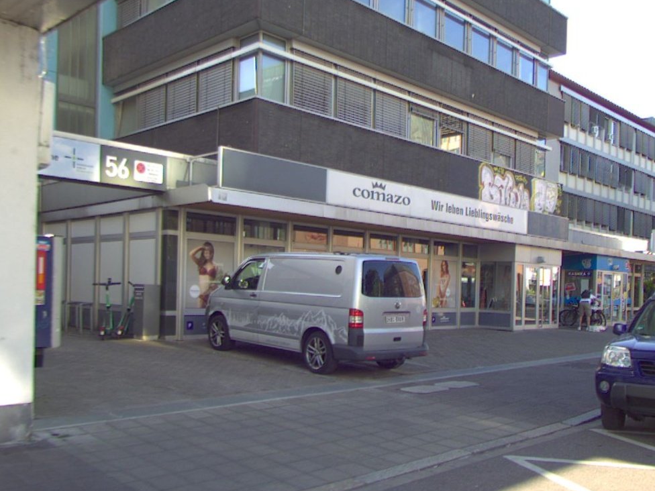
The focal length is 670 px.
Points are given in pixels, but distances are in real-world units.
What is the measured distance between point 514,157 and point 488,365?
1244 cm

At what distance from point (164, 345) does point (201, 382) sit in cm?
382

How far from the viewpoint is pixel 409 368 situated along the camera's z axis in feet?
37.4

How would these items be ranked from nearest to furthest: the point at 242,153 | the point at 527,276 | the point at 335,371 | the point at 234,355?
the point at 335,371, the point at 234,355, the point at 242,153, the point at 527,276

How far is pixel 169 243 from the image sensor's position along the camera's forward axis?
46.0ft

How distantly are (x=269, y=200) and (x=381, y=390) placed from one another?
581cm

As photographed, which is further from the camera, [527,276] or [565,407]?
[527,276]

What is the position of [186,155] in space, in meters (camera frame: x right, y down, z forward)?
(-2.99, -1.84, 14.34)

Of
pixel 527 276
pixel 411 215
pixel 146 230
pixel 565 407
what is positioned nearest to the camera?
pixel 565 407

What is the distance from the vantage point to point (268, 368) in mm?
10734

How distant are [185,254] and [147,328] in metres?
1.71

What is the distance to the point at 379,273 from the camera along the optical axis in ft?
34.5

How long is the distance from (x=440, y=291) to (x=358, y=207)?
6.10 m

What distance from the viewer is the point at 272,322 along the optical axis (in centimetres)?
1162

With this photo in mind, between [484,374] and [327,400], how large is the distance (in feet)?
13.1

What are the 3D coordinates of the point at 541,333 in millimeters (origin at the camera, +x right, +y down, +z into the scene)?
(6506, 2584, 20177)

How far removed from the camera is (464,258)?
2167 centimetres

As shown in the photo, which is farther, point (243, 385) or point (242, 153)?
point (242, 153)

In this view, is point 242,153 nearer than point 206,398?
No

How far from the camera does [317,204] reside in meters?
14.9

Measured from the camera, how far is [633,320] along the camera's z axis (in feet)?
27.6

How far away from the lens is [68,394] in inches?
311

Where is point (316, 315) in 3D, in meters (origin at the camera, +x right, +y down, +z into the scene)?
(-0.18, 1.09, 10.70)
